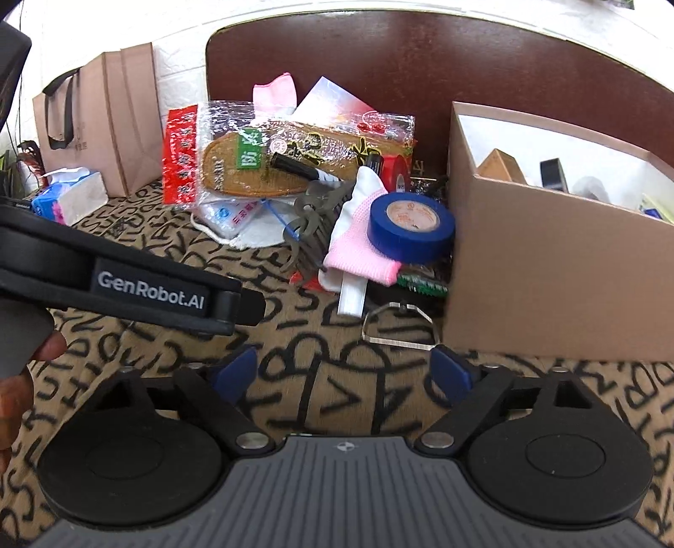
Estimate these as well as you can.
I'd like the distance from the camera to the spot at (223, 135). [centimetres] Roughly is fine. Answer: 26
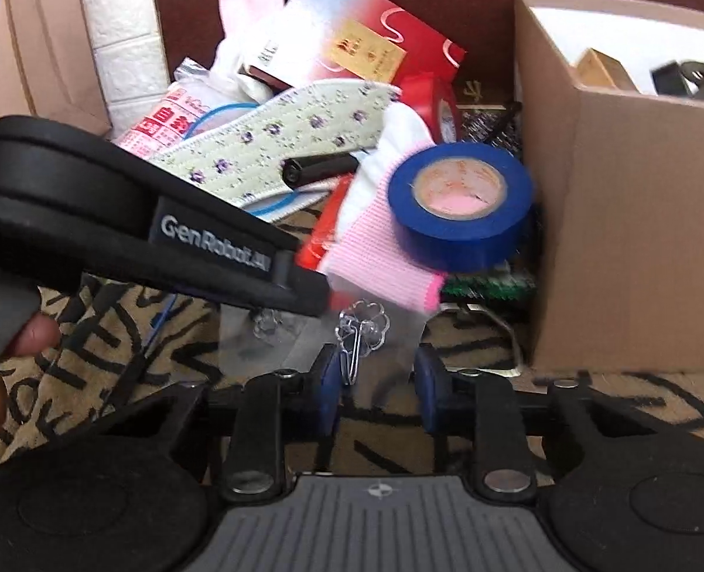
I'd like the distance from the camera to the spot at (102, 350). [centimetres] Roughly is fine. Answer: 19
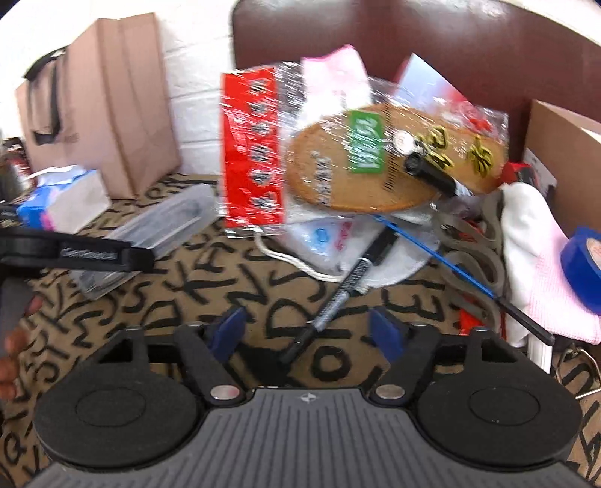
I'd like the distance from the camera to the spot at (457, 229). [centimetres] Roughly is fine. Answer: 17
